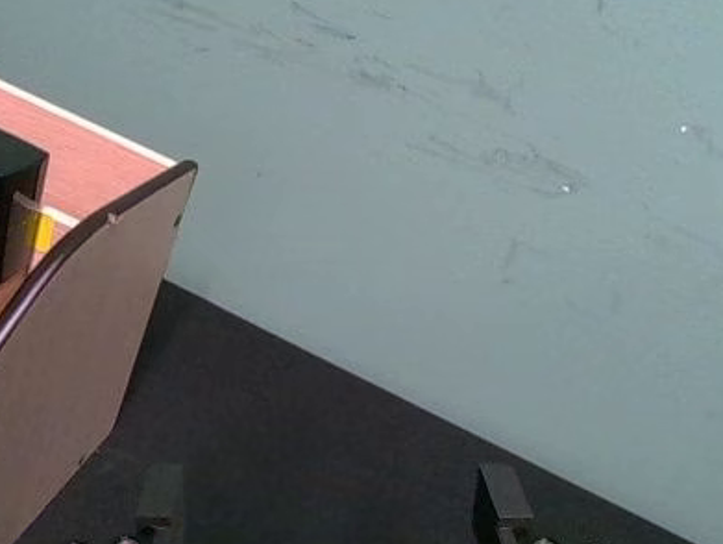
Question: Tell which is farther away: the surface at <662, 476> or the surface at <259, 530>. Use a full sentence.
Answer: Between the surface at <662, 476> and the surface at <259, 530>, the object deeper in the scene is the surface at <662, 476>.

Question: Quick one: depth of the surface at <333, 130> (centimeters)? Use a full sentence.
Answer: The distance from the camera to the surface at <333, 130> is 41.6cm.

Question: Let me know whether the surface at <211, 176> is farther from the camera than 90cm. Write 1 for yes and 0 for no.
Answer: 0

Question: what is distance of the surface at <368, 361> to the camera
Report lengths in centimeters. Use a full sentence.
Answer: By my estimate, the surface at <368, 361> is 46.4cm from the camera.

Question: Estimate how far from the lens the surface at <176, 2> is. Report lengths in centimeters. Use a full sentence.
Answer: The distance from the camera to the surface at <176, 2> is 40.7cm.

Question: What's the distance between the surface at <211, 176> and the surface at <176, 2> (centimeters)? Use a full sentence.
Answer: The distance separating the surface at <211, 176> and the surface at <176, 2> is roughly 10.3cm.

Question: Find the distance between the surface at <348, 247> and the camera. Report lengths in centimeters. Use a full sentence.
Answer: The distance between the lens and the surface at <348, 247> is 43.9cm.

